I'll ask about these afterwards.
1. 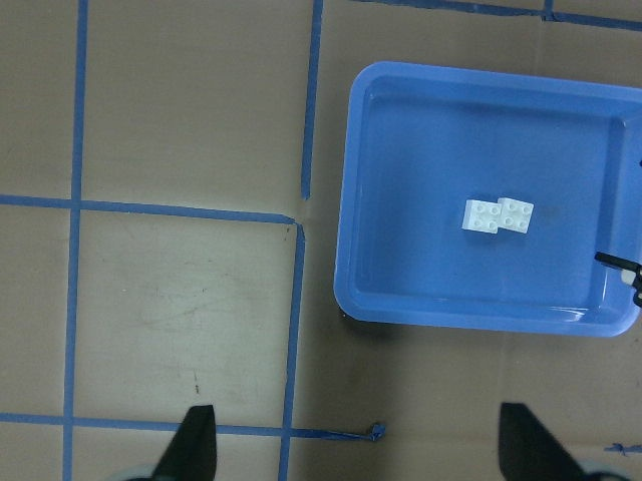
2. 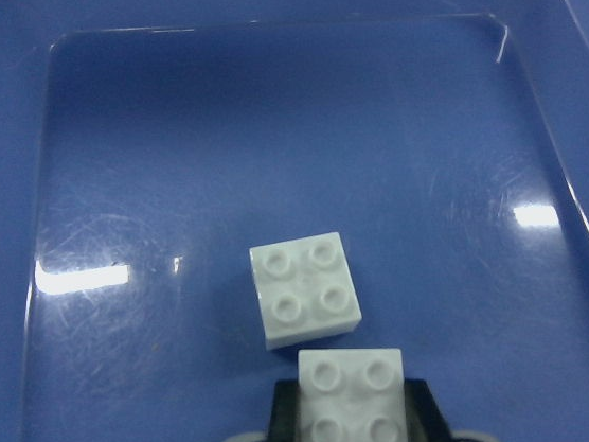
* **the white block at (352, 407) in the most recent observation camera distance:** 14.6 centimetres
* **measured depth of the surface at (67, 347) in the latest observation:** 17.4 centimetres
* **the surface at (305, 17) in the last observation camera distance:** 24.0 centimetres
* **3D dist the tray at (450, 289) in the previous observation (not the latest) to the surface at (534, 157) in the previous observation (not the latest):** 17.2 centimetres
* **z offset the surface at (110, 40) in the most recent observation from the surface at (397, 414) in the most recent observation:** 8.6 centimetres
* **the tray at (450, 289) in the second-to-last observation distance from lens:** 52.0 centimetres
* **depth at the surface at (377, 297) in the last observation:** 18.5 centimetres
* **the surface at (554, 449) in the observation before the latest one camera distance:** 11.6 centimetres
